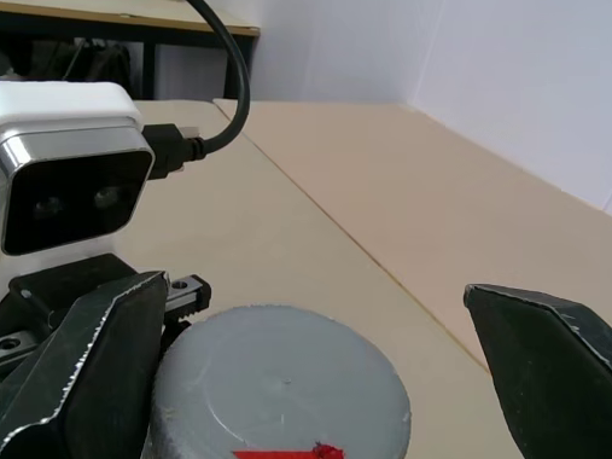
How much distance separates the camera from the point at (149, 434)? Use centimeters. Just the number.
7.9
Could you figure out which of the point at (419, 86) and the ribbed grey lid at pixel (285, 407) is farther away? It may not be in the frame, in which case answer "none".
point at (419, 86)
